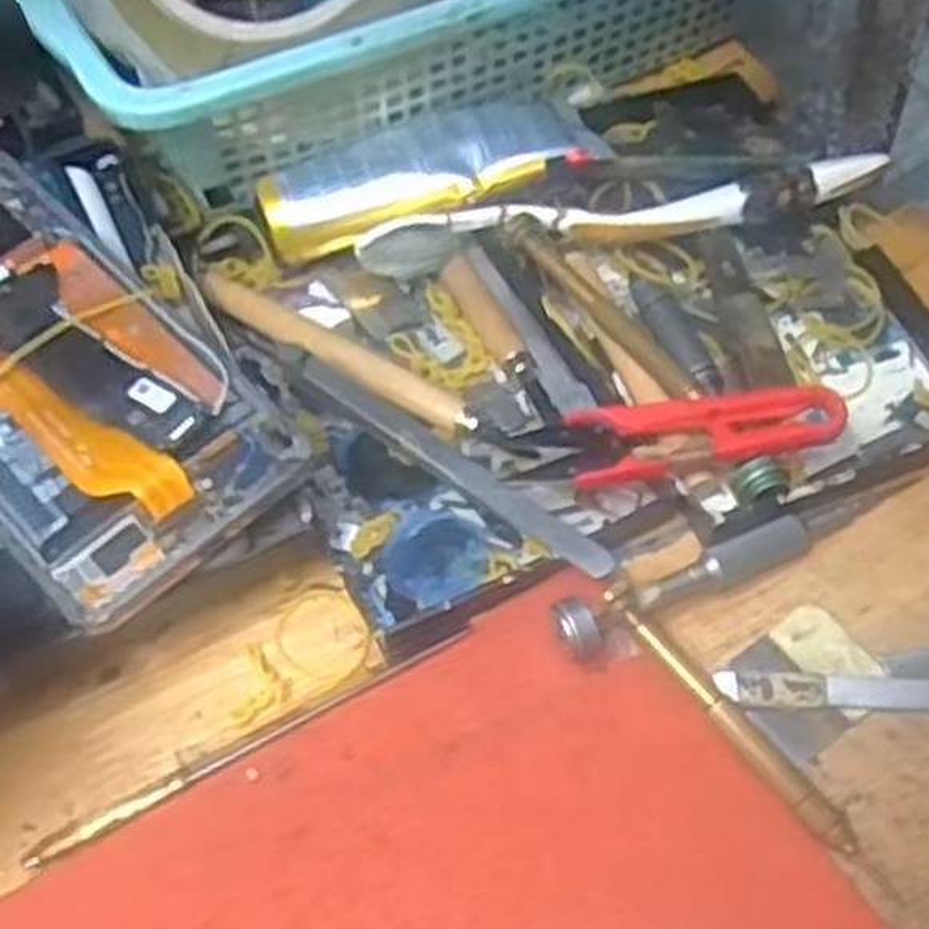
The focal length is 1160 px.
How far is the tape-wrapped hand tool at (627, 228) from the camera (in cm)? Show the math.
Opposite edges: (354, 255), (877, 177)
Real size parallel to the image plane ≈ 17.9 cm
Size in the image = √((877 - 354)² + (255 - 177)²) = 529 px
Distance from the camera = focal length × real size / size in the image = 1160 × 17.9 / 529 = 39.3 cm
